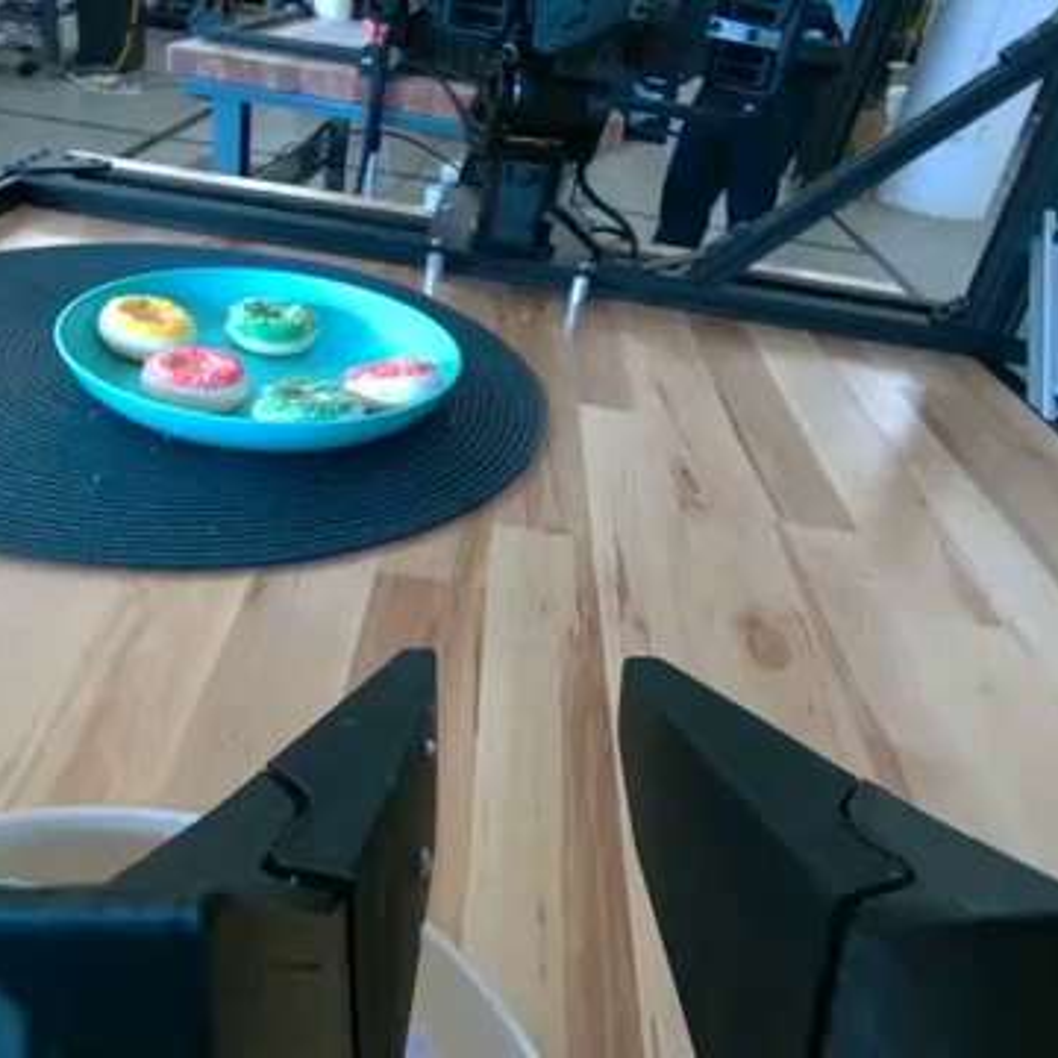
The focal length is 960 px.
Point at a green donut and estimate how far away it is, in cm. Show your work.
Position in the image: (301, 398)
Opposite edges: (257, 399), (360, 399)
Size in pixels = 360 − 257 = 103 px
Real size ≈ 4.7 cm
Distance = focal length × real size / size in pixels = 960 × 4.7 / 103 = 43.8 cm
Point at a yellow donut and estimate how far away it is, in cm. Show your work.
Position in the image: (145, 324)
Opposite edges: (101, 332), (191, 319)
Size in pixels = √((191 − 101)² + (332 − 319)²) = 91 px
Real size ≈ 4.6 cm
Distance = focal length × real size / size in pixels = 960 × 4.6 / 91 = 48.5 cm
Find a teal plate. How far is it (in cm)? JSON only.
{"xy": [374, 327], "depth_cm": 54.7}
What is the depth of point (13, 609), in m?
0.325
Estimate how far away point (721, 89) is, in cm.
54.1
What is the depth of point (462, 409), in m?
0.508
